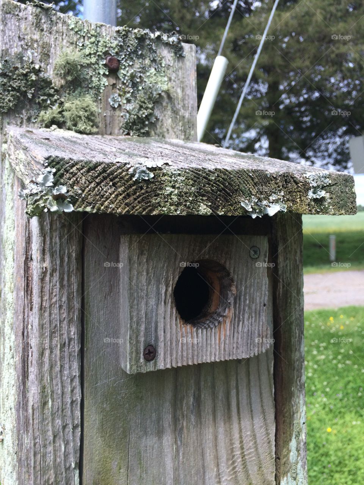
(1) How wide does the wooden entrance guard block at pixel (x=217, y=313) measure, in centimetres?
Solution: ~8.6 cm
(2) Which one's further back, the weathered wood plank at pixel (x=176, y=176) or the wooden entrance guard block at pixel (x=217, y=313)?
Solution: the wooden entrance guard block
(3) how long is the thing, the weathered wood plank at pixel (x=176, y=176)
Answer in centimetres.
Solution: ~18.0 cm
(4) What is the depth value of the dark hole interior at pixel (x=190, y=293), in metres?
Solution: ~0.459 m
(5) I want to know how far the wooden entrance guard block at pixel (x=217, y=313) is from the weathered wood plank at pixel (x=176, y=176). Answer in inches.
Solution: ~4.0 in
